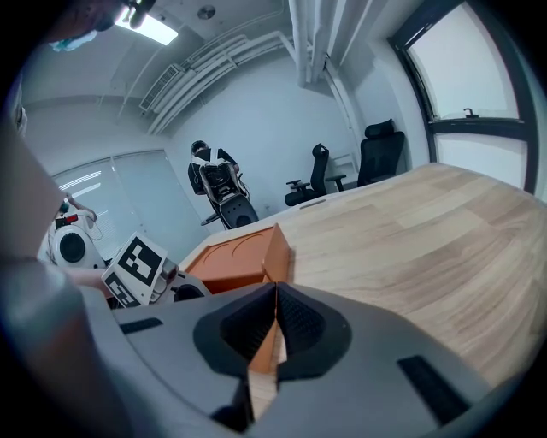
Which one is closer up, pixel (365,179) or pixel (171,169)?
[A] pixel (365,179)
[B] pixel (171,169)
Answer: [A]
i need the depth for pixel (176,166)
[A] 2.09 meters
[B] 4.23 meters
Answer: [A]
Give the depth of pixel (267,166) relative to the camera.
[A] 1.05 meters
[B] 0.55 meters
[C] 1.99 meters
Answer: [C]
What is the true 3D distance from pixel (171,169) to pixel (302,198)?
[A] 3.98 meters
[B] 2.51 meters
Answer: [B]
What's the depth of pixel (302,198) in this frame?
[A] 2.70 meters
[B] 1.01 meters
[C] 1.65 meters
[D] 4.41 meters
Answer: [C]
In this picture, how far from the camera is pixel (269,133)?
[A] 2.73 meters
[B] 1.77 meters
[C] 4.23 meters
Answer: [B]
